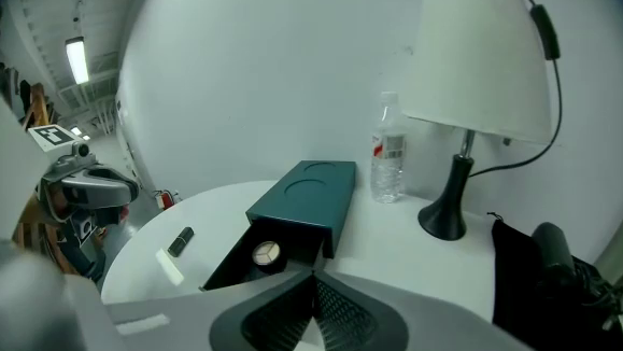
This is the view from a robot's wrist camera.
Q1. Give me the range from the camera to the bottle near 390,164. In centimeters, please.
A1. 29.6 cm

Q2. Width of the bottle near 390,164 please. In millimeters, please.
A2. 60 mm

